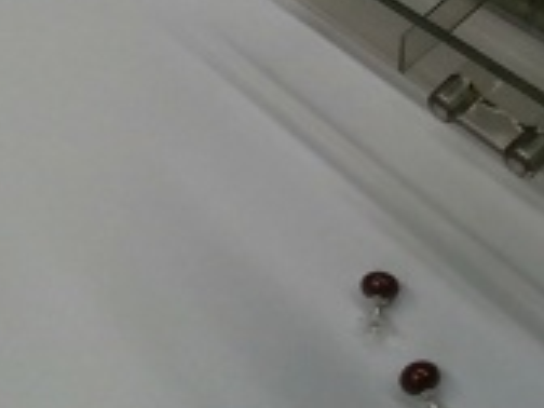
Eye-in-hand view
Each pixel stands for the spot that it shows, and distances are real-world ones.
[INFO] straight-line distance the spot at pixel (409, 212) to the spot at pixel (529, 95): 0.065 m
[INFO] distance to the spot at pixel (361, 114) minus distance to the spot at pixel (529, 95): 0.075 m
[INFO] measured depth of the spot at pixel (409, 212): 0.231 m
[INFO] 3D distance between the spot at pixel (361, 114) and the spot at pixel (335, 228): 0.046 m
